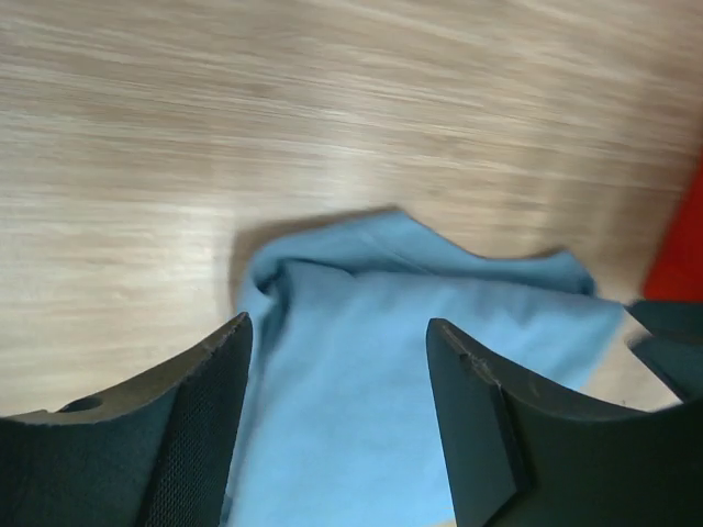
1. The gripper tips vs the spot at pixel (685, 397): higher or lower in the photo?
higher
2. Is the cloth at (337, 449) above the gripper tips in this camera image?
no
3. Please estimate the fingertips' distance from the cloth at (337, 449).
approximately 14.6 centimetres
